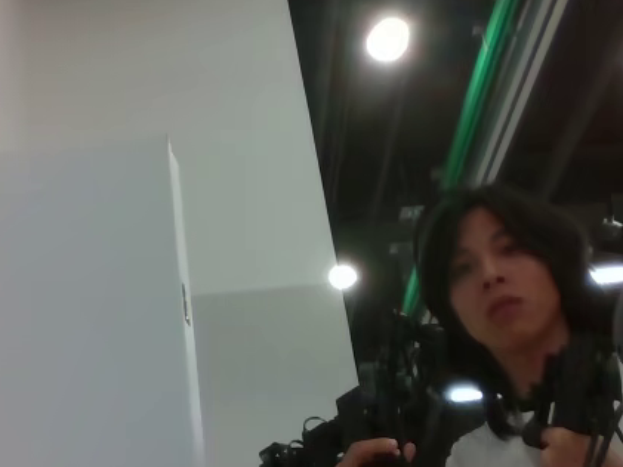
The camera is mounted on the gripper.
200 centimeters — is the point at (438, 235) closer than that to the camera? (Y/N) Y
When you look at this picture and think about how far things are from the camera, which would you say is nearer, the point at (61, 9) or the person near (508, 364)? The person near (508, 364)
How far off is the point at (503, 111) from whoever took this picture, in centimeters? ~319.0 centimeters
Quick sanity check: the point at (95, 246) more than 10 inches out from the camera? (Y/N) Y
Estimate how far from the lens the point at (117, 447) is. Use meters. ~0.762 meters
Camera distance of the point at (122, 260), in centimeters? ~86.0 centimeters
